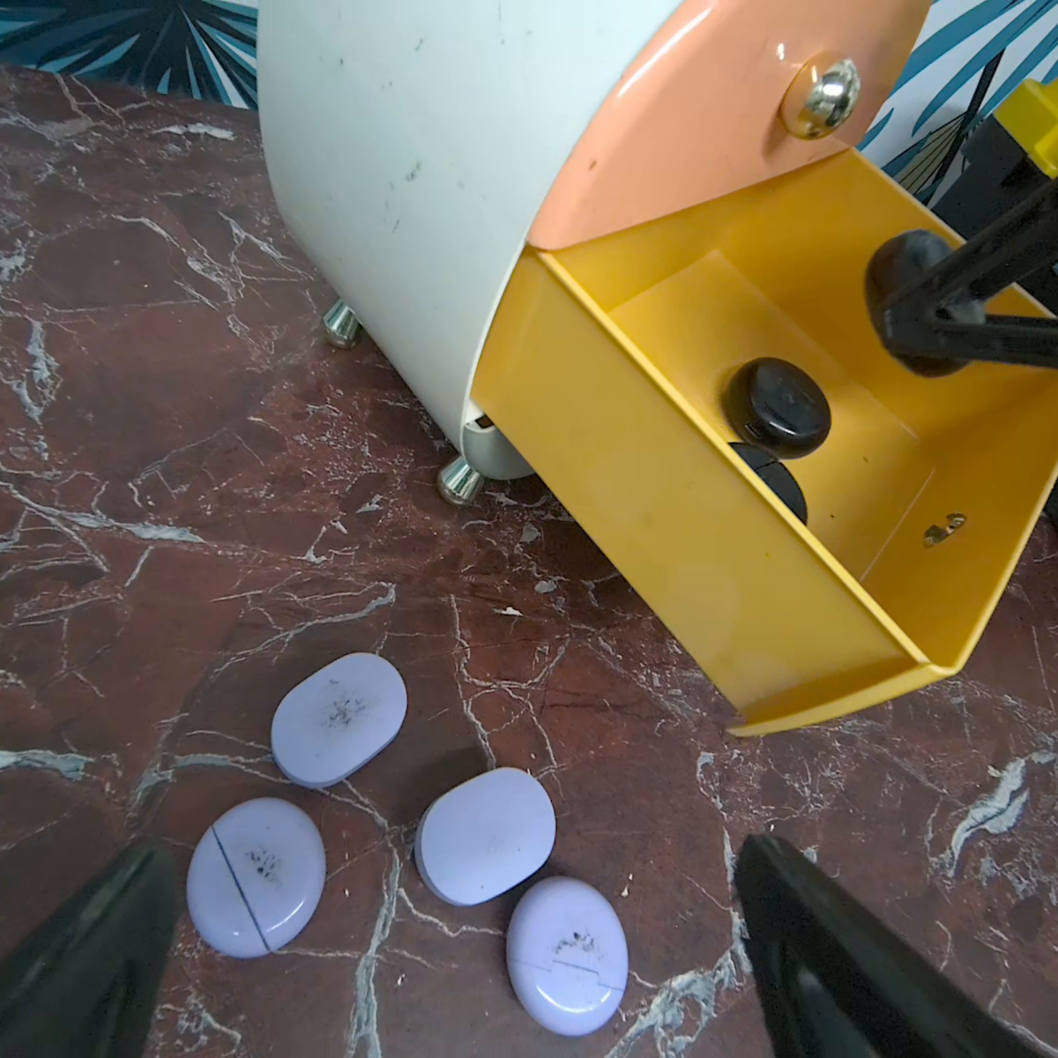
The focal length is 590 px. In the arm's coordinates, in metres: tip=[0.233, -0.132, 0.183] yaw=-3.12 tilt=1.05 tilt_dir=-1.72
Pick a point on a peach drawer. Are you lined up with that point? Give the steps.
Peach drawer: at (664, 120)
Where the gripper would land if it went straight down: (332, 897)
Gap right in the picture ≈ 0.053 m
Gap up in the picture ≈ 0.175 m
Picture right, in the arm's axes = (cos(yaw), sin(yaw)) = (cos(-3.12), sin(-3.12)) = (-1.000, -0.022)
Picture up, in the arm's axes = (-sin(yaw), cos(yaw)) = (0.022, -1.000)
Move = gap right × picture right + gap up × picture up = 0.053 × (-1.000, -0.022) + 0.175 × (0.022, -1.000) = (-0.049, -0.176) m
Goal = tip + move = (0.233, -0.132) + (-0.049, -0.176) = (0.184, -0.308) m
Length of the move = √((-0.049)² + (-0.176)²) = 0.183 m
Lined up (within 0.02 m)? 0.183 ≥ 0.02, so no
